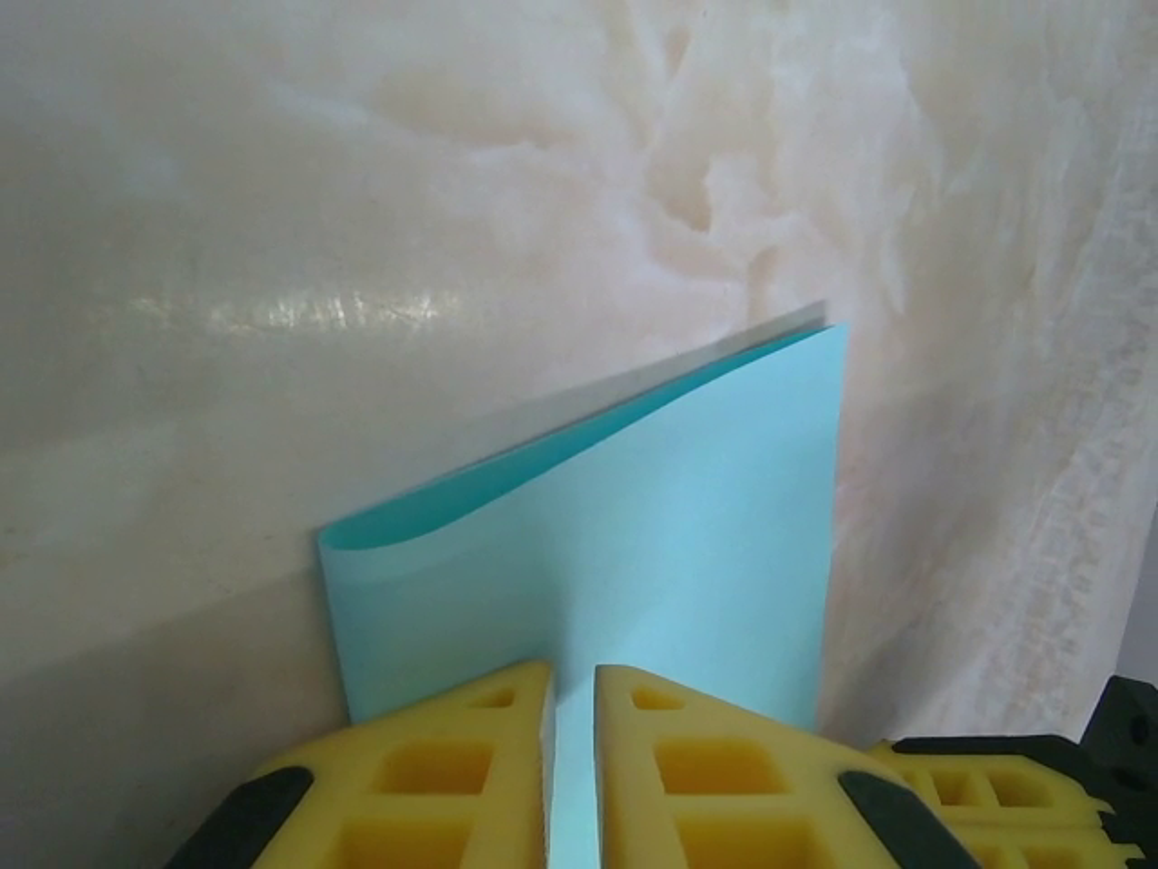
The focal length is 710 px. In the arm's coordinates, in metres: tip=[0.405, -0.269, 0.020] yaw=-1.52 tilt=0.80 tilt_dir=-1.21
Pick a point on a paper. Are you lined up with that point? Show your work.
Paper: at (654, 538)
Where the gripper would land if it went straight down: (554, 689)
Error right in the picture ≈ 0.019 m
Error up in the picture ≈ 0.017 m
Picture right, in the arm's axes = (cos(yaw), sin(yaw)) = (cos(-1.52), sin(-1.52)) = (0.051, -0.999)
Picture up, in the arm's axes = (-sin(yaw), cos(yaw)) = (0.999, 0.051)
Move = error right × picture right + error up × picture up = 0.019 × (0.051, -0.999) + 0.017 × (0.999, 0.051) = (0.018, -0.018) m
Goal = tip + move = (0.405, -0.269) + (0.018, -0.018) = (0.423, -0.287) m
Distance to move = √(0.018² + (-0.018)²) = 0.025 m
Lined up (within 0.02 m)? 0.025 ≥ 0.02, so no
